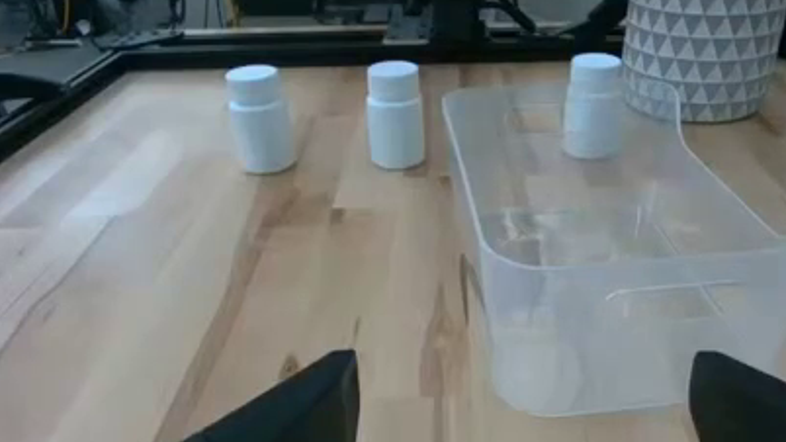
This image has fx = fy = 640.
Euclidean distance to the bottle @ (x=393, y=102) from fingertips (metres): 0.396
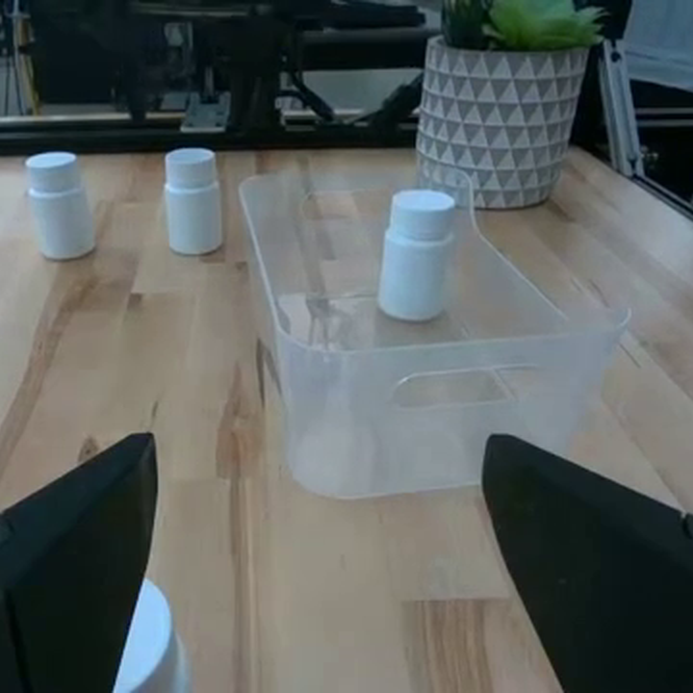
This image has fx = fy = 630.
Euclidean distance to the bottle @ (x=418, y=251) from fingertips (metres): 0.293
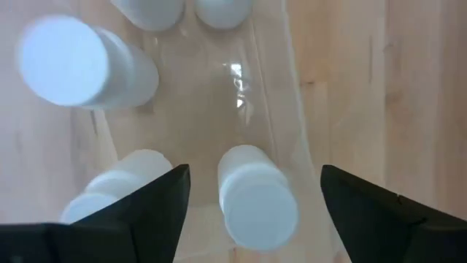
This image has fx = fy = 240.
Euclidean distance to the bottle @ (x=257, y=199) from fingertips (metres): 0.013
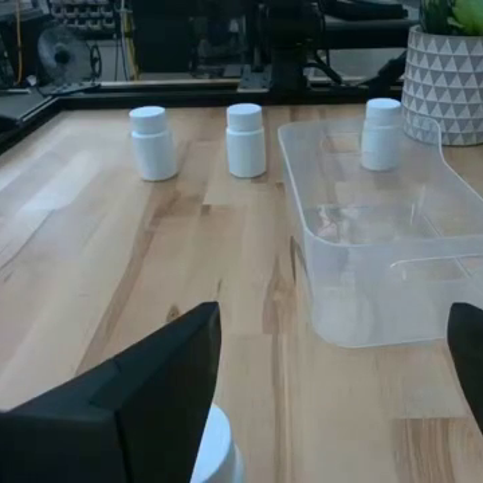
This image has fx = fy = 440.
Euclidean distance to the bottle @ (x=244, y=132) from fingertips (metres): 0.396
